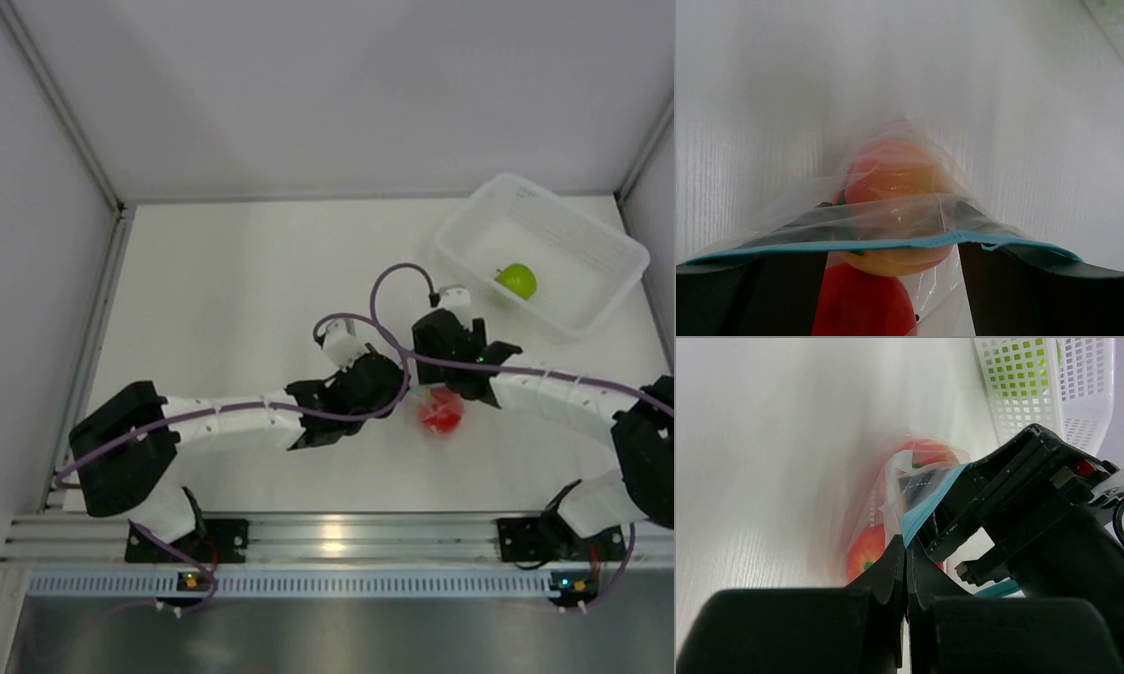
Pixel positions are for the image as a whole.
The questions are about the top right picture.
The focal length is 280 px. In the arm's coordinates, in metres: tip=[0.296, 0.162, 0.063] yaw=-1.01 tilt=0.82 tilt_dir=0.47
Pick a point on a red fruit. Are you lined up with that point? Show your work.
Red fruit: at (861, 304)
Spot straight below the gripper: (887, 194)
Error right in the image ≈ -0.017 m
Error up in the image ≈ -0.057 m
Image right, in the arm's axes = (cos(yaw), sin(yaw)) = (cos(-1.01), sin(-1.01)) = (0.532, -0.847)
Image up, in the arm's axes = (-sin(yaw), cos(yaw)) = (0.847, 0.532)
Move = error right × image right + error up × image up = -0.017 × (0.532, -0.847) + (-0.057) × (0.847, 0.532) = (-0.057, -0.016) m
Goal = tip + move = (0.296, 0.162) + (-0.057, -0.016) = (0.239, 0.146) m
Length of the move = √((-0.057)² + (-0.016)²) = 0.059 m
Lined up (within 0.02 m)? 0.059 ≥ 0.02, so no
